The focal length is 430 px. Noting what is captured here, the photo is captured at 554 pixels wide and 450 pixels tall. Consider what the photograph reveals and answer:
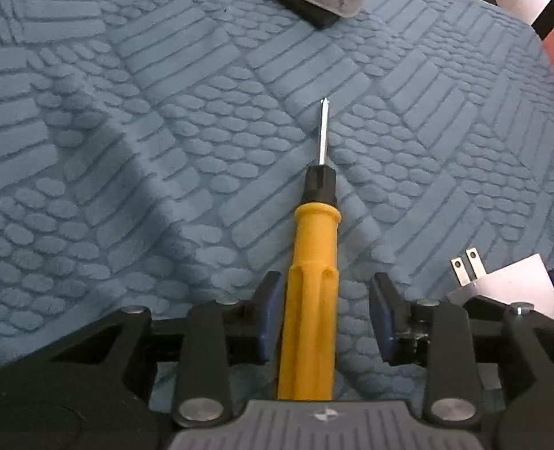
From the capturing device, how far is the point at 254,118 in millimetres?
208

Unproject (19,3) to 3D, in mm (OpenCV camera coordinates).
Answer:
(-124, -97, 152)

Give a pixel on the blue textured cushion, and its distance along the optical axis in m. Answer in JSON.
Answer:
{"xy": [101, 121], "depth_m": 0.174}

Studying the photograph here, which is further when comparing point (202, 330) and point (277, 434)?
point (202, 330)

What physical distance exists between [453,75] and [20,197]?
266 mm

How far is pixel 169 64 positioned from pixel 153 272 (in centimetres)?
11.3

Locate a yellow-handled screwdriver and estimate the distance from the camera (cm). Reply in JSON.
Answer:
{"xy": [311, 275], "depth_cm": 15.6}

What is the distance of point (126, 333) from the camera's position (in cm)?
9.1

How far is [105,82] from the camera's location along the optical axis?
19.4 centimetres

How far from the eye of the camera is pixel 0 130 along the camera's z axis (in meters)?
0.149

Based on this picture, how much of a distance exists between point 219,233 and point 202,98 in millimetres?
73

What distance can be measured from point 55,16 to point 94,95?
55 mm

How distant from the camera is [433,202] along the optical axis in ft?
0.695

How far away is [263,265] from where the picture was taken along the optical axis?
17.8 cm

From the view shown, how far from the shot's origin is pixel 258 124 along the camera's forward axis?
0.207m

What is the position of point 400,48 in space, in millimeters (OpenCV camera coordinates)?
(81, -117, 259)

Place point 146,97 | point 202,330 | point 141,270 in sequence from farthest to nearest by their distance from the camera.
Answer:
point 146,97 > point 141,270 > point 202,330

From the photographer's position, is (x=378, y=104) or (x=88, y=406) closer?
(x=88, y=406)

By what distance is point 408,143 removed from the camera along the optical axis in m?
0.225
